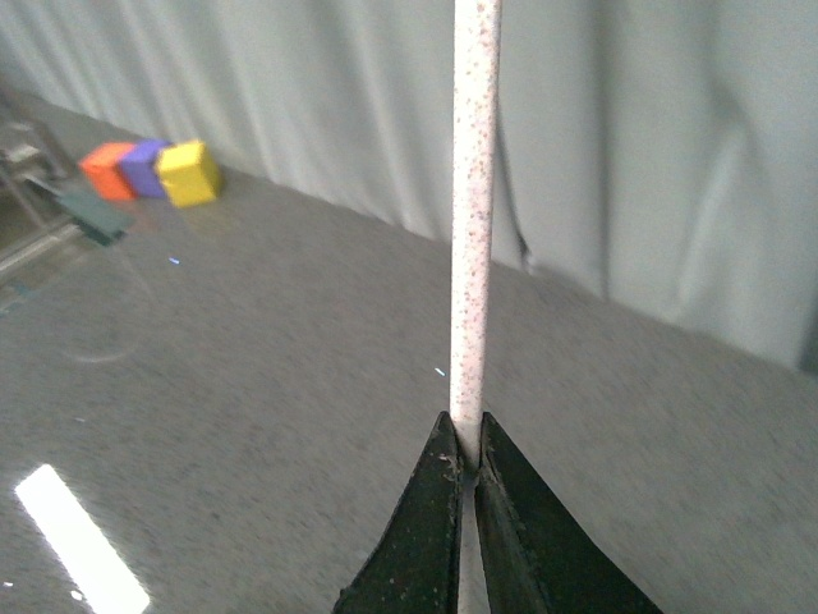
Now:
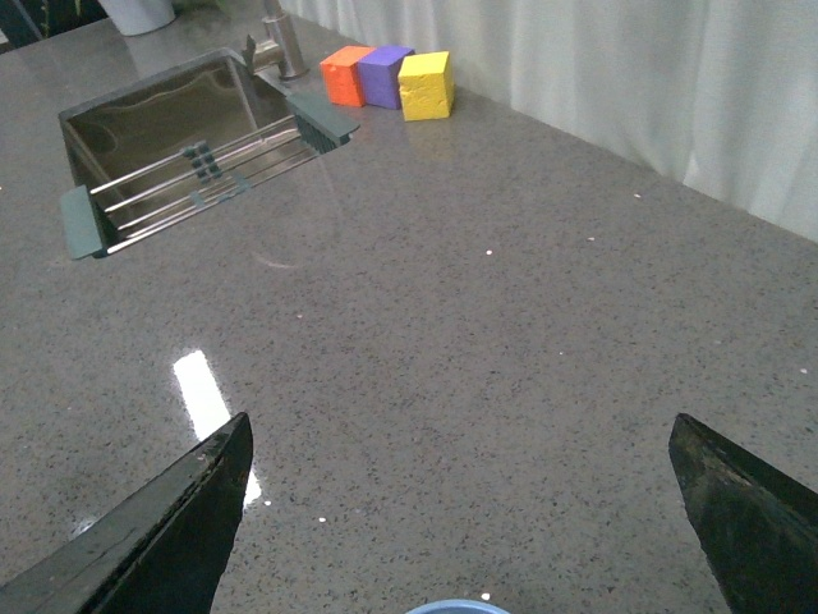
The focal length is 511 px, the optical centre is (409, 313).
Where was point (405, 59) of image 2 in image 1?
[164, 153]
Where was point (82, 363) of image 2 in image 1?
out of view
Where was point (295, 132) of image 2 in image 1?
[79, 229]
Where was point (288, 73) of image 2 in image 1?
[56, 174]
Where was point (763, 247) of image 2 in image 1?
hidden
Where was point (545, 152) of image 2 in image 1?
[299, 219]
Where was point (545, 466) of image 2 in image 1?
[295, 495]
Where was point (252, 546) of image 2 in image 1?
out of view
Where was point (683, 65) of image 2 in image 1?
[372, 144]
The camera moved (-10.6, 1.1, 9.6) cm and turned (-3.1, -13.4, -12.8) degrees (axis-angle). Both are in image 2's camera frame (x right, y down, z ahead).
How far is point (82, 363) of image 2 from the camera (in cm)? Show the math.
Match in image 1: out of view, so can't triangulate
Depth by eye: about 45.3 cm
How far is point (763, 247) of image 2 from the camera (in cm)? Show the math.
Match in image 1: hidden, so can't triangulate
Depth by eye: about 42.4 cm
